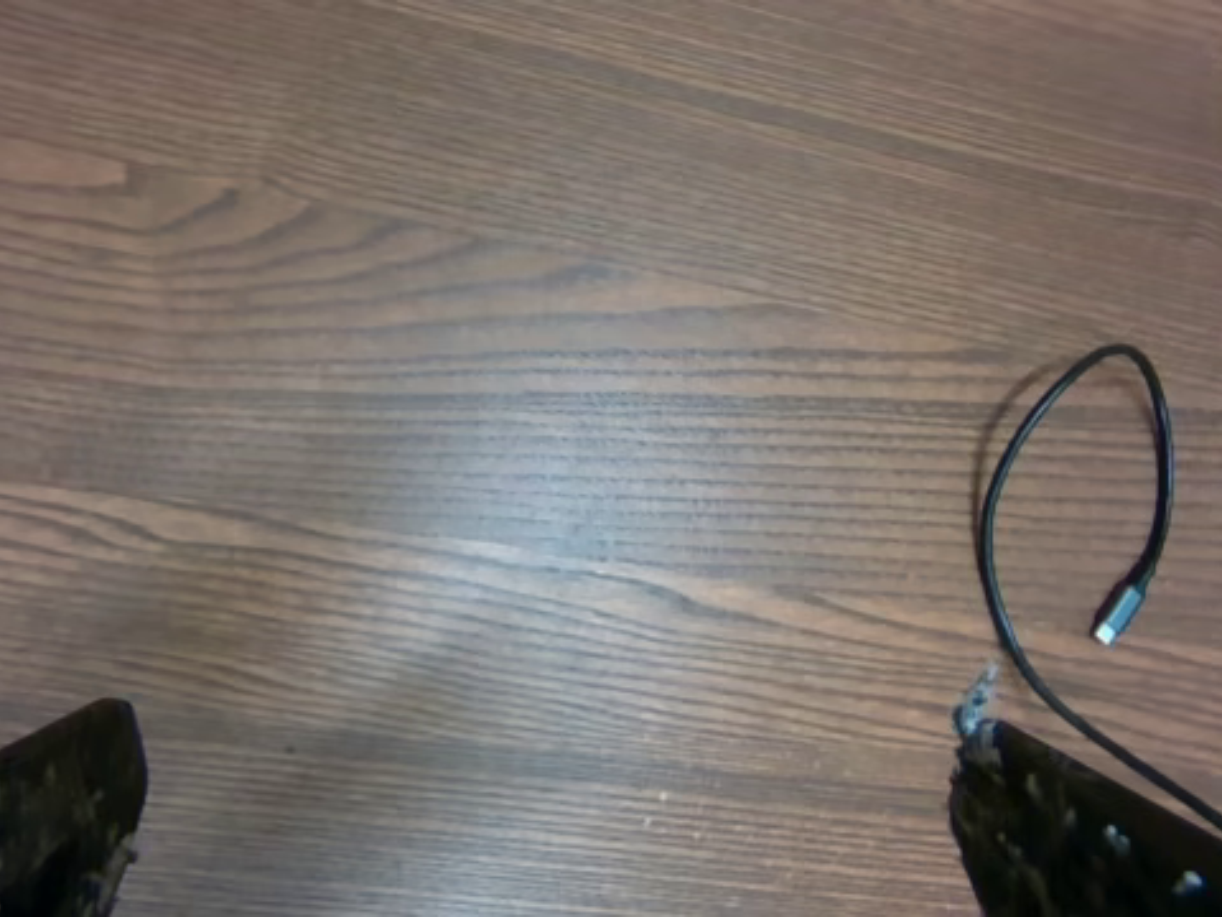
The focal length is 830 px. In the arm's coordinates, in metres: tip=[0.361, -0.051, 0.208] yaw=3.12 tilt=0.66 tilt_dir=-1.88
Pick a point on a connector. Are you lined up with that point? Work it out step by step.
Connector: at (1116, 612)
Spot straight below the gripper: (429, 651)
Error right in the image ≈ 0.296 m
Error up in the image ≈ 0.016 m
Image right, in the arm's axes = (cos(yaw), sin(yaw)) = (cos(3.12), sin(3.12)) = (-1.000, 0.022)
Image up, in the arm's axes = (-sin(yaw), cos(yaw)) = (-0.022, -1.000)
Move = error right * image right + error up * image up = 0.296 * (-1.000, 0.022) + 0.016 * (-0.022, -1.000) = (-0.296, -0.009) m
Target = tip + move = (0.361, -0.051) + (-0.296, -0.009) = (0.065, -0.060) m
Length of the move = sqrt((-0.296)^2 + (-0.009)^2) = 0.296 m
Lined up (within 0.02 m)? 0.296 >= 0.02, so no
